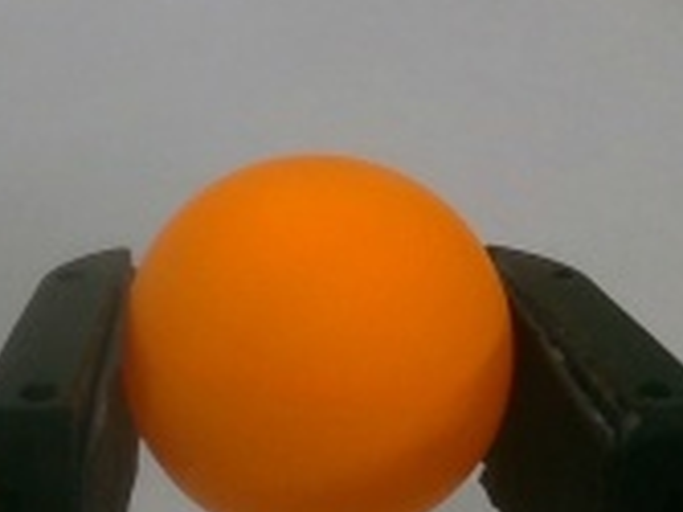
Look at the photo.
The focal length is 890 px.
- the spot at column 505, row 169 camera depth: 27.8 centimeters
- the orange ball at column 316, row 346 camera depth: 6.7 centimeters
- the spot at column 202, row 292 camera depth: 7.0 centimeters
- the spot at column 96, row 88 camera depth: 24.6 centimeters
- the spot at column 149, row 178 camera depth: 23.7 centimeters
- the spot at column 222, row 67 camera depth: 26.4 centimeters
